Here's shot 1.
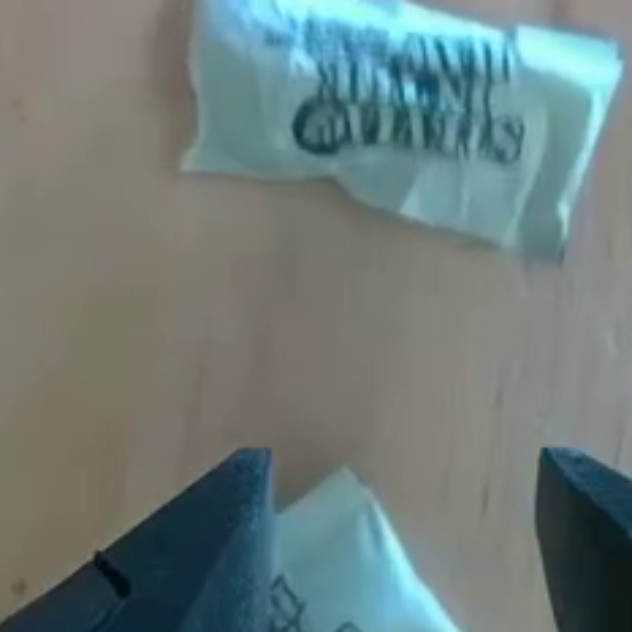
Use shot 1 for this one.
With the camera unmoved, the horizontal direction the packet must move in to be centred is left.
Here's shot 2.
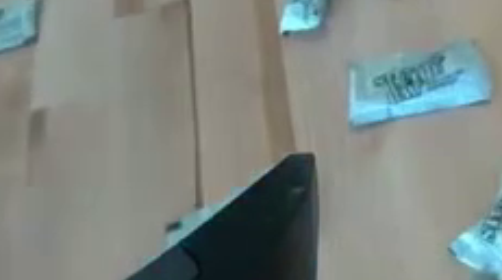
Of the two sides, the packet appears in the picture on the right.
